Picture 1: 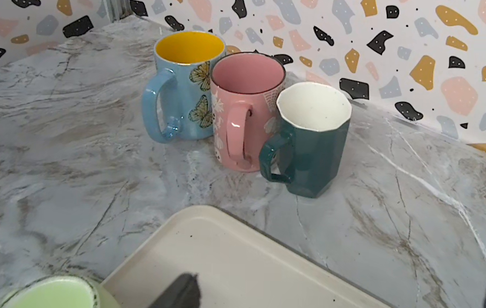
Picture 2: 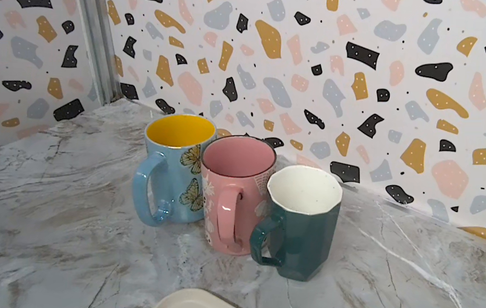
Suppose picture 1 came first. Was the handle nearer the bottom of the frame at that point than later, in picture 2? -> no
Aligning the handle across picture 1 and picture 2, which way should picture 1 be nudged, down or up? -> down
